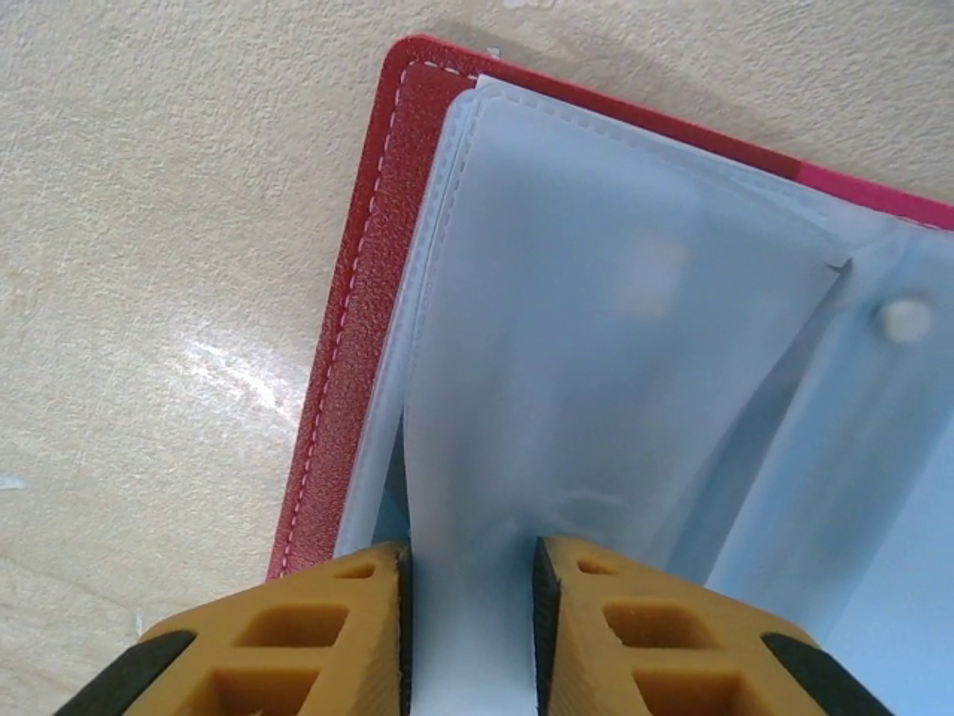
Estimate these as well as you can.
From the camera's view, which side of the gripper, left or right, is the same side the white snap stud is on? right
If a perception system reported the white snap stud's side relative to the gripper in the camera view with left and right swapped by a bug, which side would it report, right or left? left
